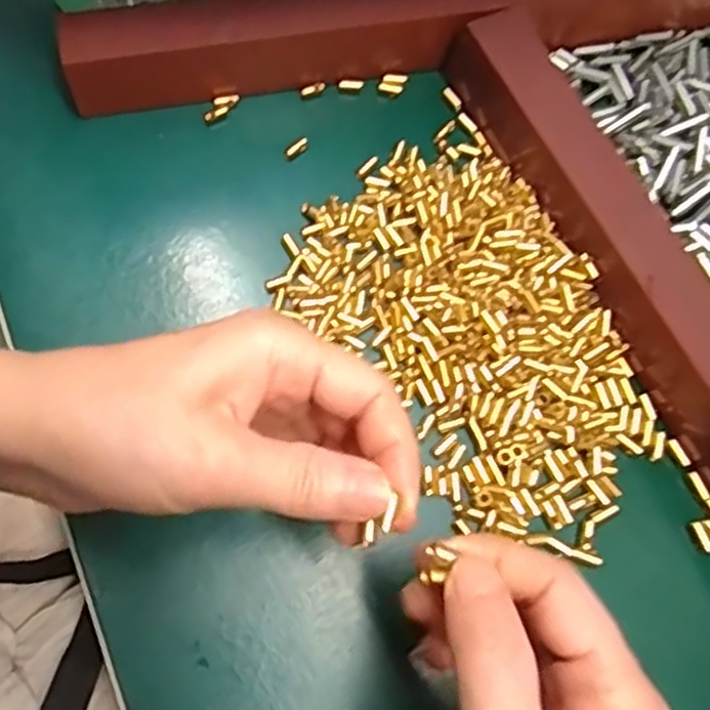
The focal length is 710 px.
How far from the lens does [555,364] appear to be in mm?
284

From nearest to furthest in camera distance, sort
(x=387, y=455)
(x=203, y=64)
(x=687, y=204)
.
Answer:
(x=387, y=455), (x=203, y=64), (x=687, y=204)

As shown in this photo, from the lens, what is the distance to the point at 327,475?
0.194 metres

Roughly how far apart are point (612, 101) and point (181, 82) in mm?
200

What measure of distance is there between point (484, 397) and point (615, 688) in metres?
0.108

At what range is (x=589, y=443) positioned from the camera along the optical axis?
0.279m

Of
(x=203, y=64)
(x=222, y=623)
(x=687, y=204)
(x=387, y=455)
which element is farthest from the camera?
(x=687, y=204)

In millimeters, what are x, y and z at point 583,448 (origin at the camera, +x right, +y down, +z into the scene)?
(84, 33, 279)

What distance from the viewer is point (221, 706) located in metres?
0.243

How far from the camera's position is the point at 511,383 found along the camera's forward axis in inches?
10.85

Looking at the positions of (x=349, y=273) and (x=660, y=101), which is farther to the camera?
(x=660, y=101)

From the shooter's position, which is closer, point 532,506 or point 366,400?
point 366,400

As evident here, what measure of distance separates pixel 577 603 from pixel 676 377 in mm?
124

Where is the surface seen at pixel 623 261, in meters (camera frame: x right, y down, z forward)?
(0.106, -0.039, 0.291)

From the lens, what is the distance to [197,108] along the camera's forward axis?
0.304 m

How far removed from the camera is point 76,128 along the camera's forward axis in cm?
29.6

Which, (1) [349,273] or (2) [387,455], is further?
(1) [349,273]

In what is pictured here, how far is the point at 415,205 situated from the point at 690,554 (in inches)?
6.60

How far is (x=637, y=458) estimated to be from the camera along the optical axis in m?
0.286

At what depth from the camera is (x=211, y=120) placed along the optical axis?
0.993 feet

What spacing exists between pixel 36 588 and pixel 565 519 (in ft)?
1.131

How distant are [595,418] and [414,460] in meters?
0.112

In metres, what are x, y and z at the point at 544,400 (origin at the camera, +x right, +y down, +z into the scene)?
(0.071, 0.016, 0.282)
